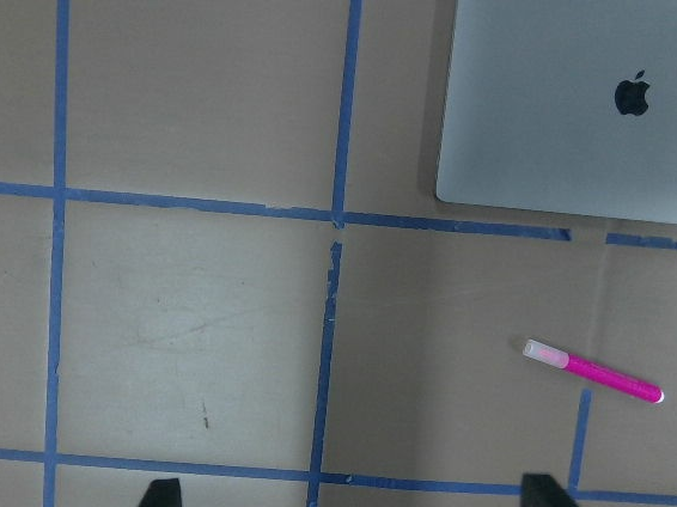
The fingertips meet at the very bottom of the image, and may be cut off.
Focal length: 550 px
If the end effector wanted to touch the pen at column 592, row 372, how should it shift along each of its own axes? right 24.4 cm, down 5.2 cm, forward 32.7 cm
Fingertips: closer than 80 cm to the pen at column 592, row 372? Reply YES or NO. YES
